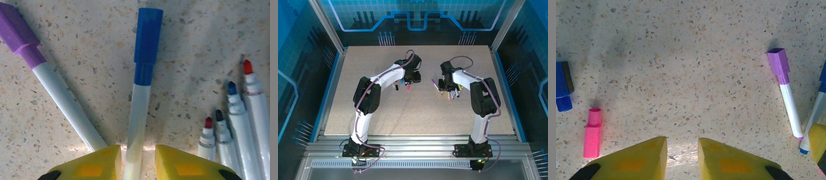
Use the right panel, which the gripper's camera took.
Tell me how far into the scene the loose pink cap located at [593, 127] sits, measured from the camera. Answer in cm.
12.5
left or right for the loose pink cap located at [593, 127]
left
